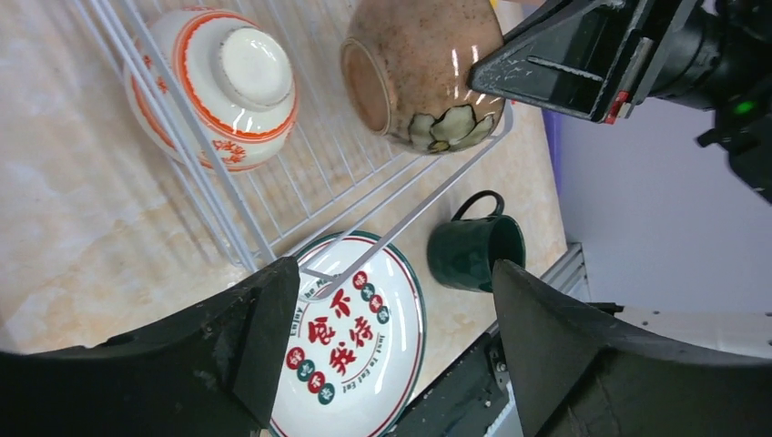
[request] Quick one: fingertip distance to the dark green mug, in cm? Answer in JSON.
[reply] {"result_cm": 28.8}
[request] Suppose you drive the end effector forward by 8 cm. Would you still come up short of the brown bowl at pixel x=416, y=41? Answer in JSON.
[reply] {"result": true}
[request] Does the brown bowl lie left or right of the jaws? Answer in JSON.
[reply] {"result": "right"}
